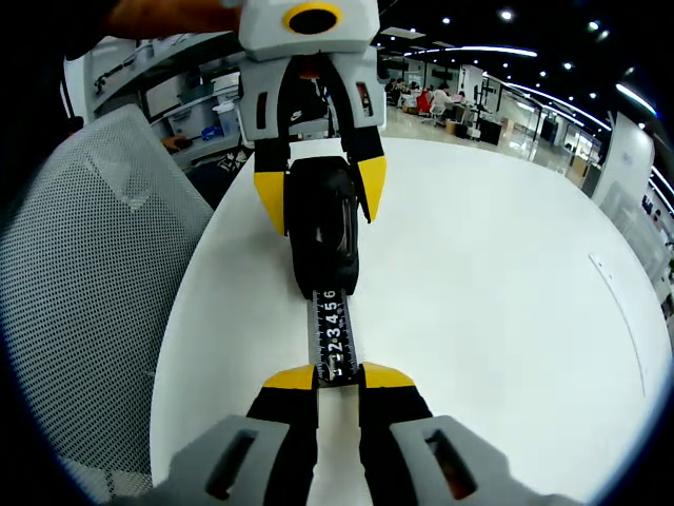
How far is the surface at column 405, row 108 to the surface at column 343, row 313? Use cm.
561.9
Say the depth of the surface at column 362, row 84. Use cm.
11.4
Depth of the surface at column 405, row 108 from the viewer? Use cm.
417.1
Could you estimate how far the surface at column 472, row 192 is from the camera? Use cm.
29.0
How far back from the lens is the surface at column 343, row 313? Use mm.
140
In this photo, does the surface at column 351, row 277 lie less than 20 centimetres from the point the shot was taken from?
yes
